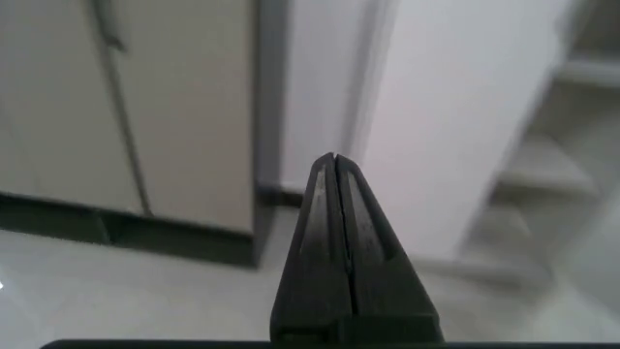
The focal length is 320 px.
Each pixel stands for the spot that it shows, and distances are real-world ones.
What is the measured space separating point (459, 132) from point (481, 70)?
0.386 feet

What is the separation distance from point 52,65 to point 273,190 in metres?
0.579

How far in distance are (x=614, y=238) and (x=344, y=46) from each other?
75.0cm

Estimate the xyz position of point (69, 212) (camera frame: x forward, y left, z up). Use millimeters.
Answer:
(908, 699, -100)

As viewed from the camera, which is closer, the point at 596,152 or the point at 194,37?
the point at 194,37

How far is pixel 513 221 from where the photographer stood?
897mm

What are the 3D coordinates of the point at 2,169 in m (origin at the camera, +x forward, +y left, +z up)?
(0.765, 0.754, 0.023)

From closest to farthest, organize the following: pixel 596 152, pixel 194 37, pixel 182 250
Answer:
pixel 194 37 → pixel 596 152 → pixel 182 250

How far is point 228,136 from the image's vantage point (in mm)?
645

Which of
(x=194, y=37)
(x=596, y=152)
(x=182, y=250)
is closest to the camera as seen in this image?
(x=194, y=37)

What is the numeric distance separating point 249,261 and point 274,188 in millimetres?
225

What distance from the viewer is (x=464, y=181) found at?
0.662 m

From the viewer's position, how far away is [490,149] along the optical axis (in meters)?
0.613

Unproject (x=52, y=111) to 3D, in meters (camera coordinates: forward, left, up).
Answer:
(0.651, 0.536, 0.141)

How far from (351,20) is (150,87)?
49.8 centimetres

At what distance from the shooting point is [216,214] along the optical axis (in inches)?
30.71

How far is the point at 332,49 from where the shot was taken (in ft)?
2.705

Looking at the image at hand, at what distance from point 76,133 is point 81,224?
350 millimetres

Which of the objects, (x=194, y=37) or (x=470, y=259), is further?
(x=470, y=259)

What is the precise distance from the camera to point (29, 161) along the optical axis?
741mm

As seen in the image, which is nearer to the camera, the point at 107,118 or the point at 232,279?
the point at 107,118

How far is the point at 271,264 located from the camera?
0.917 metres

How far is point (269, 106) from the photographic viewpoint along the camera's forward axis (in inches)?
28.56
